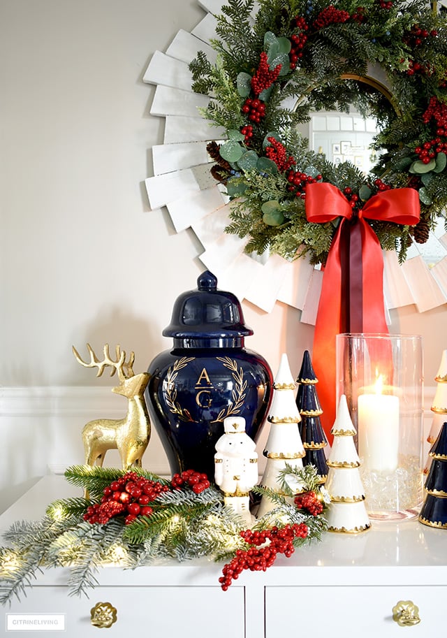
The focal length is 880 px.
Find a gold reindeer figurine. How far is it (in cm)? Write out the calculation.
Location: (119, 428)
Edge pixels: (119, 346), (123, 469)
Apparent size = sqrt((123 - 119)**2 + (469 - 346)**2) = 123 px
True size ~ 22.8 cm
Distance = focal length * true size / apparent size = 880 * 22.8 / 123 = 163.1 cm
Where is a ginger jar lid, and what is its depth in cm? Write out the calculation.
Location: (207, 316)
Edge pixels: (172, 312), (251, 328)
Apparent size = sqrt((251 - 172)**2 + (328 - 312)**2) = 81 px
True size ~ 14.6 cm
Distance = focal length * true size / apparent size = 880 * 14.6 / 81 = 158.6 cm
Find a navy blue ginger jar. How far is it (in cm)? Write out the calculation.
Location: (204, 377)
Edge pixels: (196, 469), (215, 277)
Apparent size = sqrt((215 - 196)**2 + (469 - 277)**2) = 193 px
True size ~ 34.7 cm
Distance = focal length * true size / apparent size = 880 * 34.7 / 193 = 158.2 cm
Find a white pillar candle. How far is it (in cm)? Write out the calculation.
Location: (378, 430)
Edge pixels: (379, 377), (380, 471)
Apparent size = sqrt((380 - 379)**2 + (471 - 377)**2) = 94 px
True size ~ 16.5 cm
Distance = focal length * true size / apparent size = 880 * 16.5 / 94 = 154.5 cm
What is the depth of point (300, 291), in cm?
186.8
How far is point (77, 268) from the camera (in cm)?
188.4
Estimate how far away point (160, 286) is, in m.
1.885
